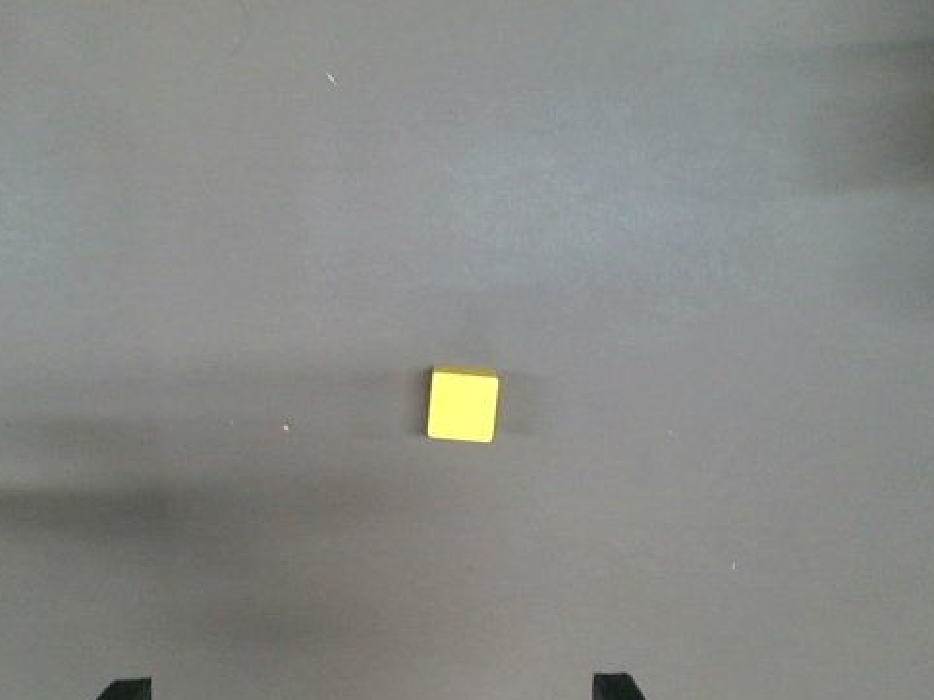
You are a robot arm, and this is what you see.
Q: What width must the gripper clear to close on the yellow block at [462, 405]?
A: 0.051 meters
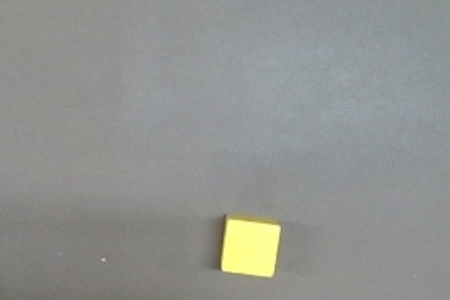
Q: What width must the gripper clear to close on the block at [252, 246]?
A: 0.056 meters
